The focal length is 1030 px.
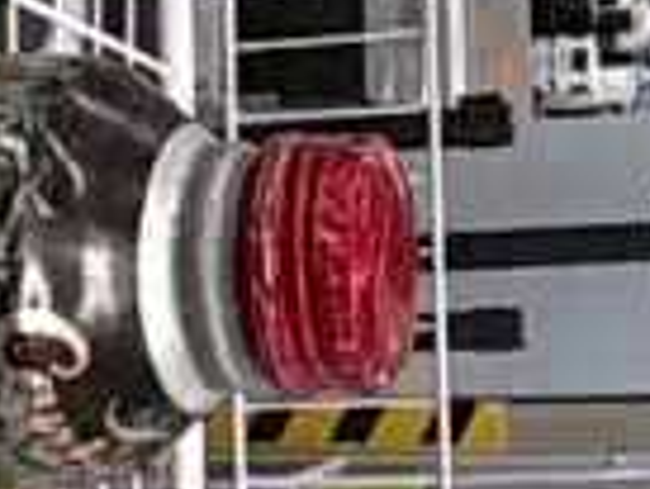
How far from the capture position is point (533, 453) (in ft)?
6.377

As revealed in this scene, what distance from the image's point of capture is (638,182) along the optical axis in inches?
73.10

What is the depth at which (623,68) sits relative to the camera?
8840 mm

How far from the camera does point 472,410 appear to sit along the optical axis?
195.3 centimetres
